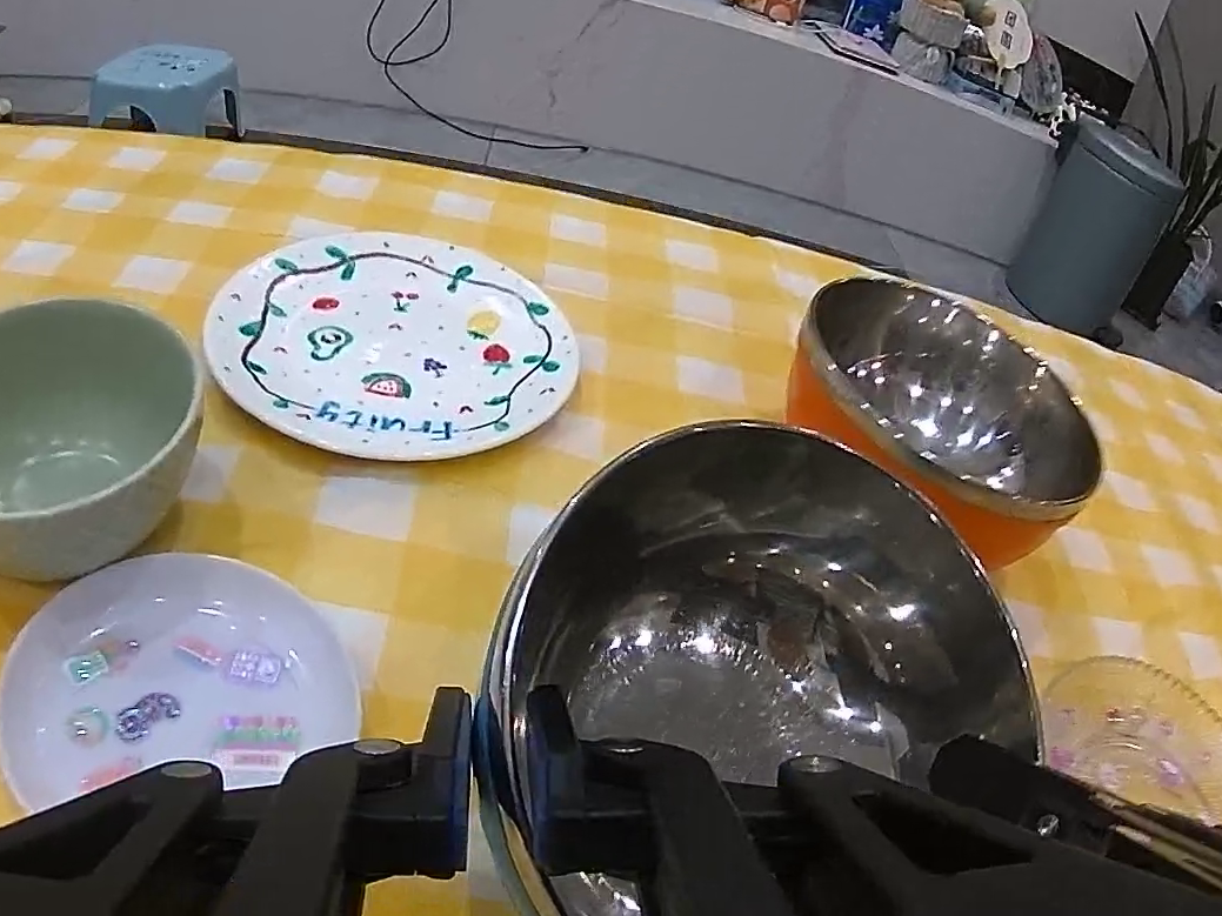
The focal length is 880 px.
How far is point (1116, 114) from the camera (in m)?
1.527
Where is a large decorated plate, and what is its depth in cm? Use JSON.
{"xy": [402, 348], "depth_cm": 33.6}
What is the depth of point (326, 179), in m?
0.440
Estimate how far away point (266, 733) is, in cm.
21.7
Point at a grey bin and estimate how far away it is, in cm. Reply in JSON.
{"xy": [1108, 205], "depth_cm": 126.4}
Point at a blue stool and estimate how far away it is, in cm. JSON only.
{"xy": [167, 82], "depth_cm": 114.7}
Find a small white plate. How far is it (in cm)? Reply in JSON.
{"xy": [161, 656], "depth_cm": 22.6}
